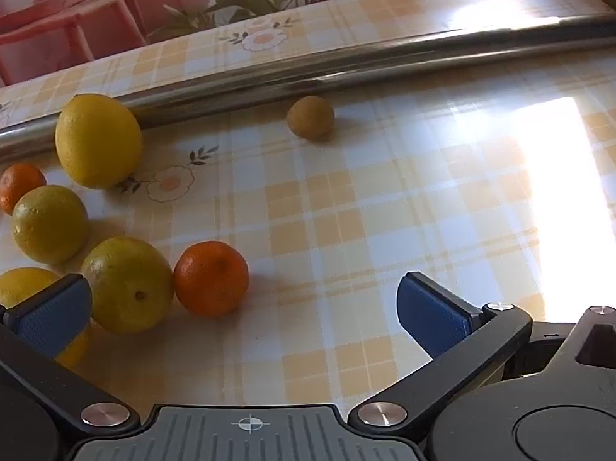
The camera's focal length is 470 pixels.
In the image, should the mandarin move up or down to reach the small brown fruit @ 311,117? Up.
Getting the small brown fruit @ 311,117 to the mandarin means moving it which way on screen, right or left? Left.
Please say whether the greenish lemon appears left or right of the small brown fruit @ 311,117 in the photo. Left.
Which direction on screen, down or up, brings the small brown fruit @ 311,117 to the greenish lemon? Down.
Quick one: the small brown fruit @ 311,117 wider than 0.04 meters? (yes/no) No.
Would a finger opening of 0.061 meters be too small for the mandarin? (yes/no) No.
